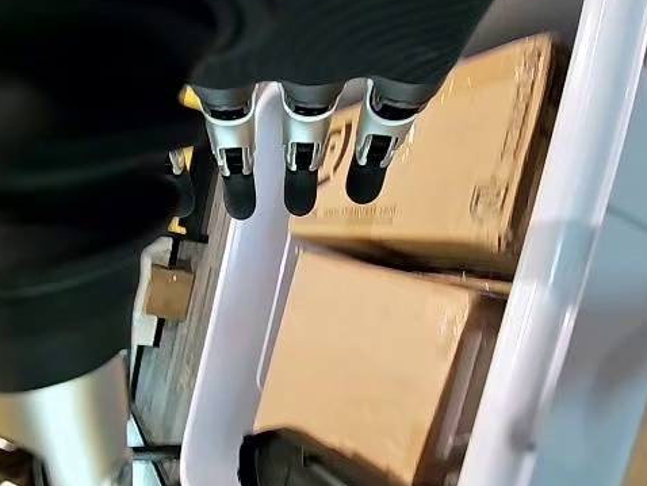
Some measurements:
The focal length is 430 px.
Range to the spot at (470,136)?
25.8 cm.
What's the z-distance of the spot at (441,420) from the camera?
28.3 cm.
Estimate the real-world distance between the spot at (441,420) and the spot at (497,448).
9.3 cm.
